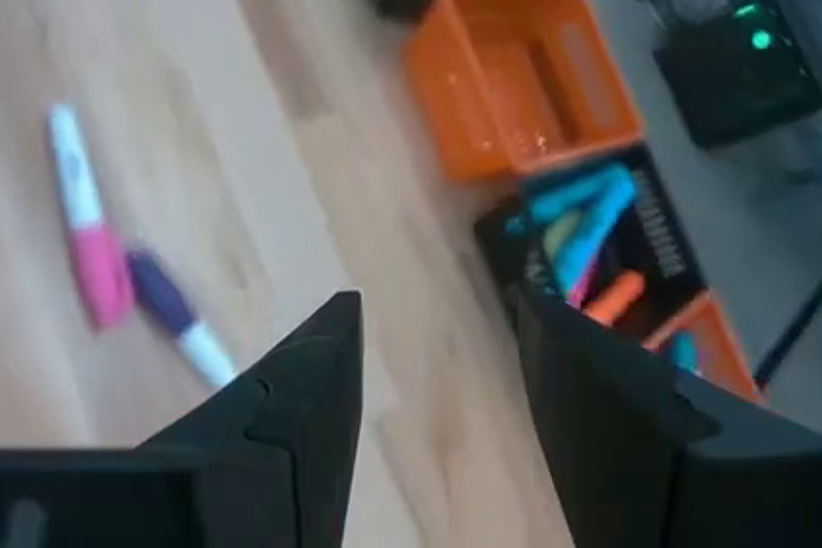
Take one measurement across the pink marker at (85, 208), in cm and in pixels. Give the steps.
Real size ≈ 8.8 cm
Edges: (60, 106), (114, 323)
Apparent size = √((114 - 60)² + (323 - 106)²) = 224 px
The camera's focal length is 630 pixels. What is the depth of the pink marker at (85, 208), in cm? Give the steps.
Depth = focal length · real size / apparent size = 630 · 8.8 / 224 = 24.8 cm
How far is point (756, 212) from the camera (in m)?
2.662
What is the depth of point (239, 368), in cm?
26.3
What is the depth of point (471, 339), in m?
0.347
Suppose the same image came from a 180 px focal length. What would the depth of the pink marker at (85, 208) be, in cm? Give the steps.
Depth = focal length · real size / apparent size = 180 · 8.8 / 224 = 7.1 cm
